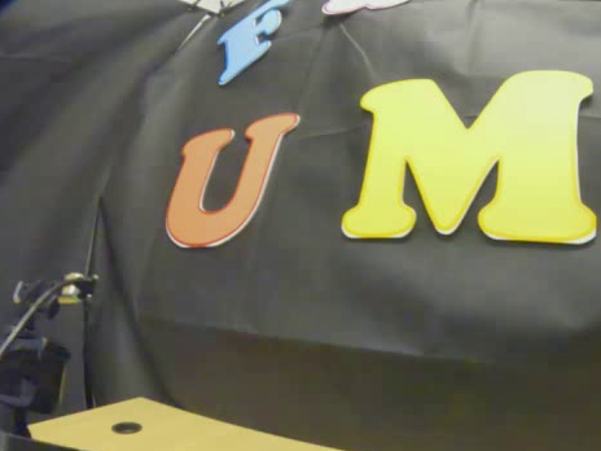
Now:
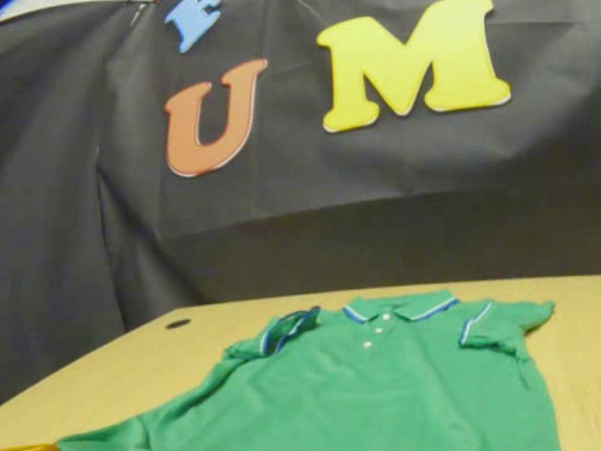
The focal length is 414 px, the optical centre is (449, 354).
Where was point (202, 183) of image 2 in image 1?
[193, 261]
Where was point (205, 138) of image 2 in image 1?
[209, 202]
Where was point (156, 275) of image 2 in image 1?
[129, 348]
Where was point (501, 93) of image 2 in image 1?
[584, 228]
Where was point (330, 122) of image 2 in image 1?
[351, 223]
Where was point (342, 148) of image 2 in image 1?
[359, 264]
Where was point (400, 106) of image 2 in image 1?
[444, 220]
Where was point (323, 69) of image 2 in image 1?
[359, 143]
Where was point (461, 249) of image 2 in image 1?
[484, 433]
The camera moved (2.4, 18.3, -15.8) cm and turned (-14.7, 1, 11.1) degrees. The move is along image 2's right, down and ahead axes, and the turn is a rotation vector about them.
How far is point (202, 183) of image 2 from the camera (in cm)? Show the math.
In image 1: (193, 261)
Lens distortion: too large to triangulate
Depth ≈ 73.1 cm
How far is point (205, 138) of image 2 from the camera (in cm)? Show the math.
In image 1: (209, 202)
Lens distortion: too large to triangulate
Depth ≈ 69.6 cm
